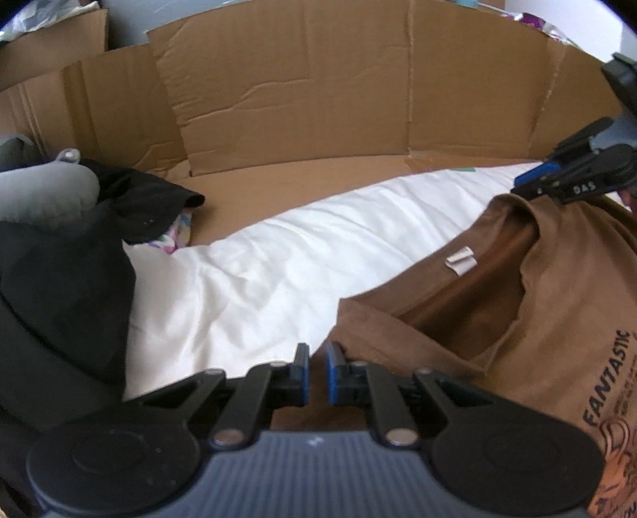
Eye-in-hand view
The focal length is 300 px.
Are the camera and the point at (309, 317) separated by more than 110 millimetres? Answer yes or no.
Yes
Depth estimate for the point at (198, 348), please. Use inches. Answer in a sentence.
The camera sees the point at (198, 348) at a depth of 6.7 inches.
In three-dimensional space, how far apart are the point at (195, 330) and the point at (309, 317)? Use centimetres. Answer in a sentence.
Between the point at (195, 330) and the point at (309, 317), the distance is 7.4 centimetres.
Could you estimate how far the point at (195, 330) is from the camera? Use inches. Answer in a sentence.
The point at (195, 330) sits 6.9 inches from the camera.
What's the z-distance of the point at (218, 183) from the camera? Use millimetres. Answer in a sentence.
The z-distance from the camera to the point at (218, 183) is 342 millimetres.
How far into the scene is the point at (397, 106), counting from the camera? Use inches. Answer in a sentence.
The point at (397, 106) appears at a camera distance of 12.0 inches.
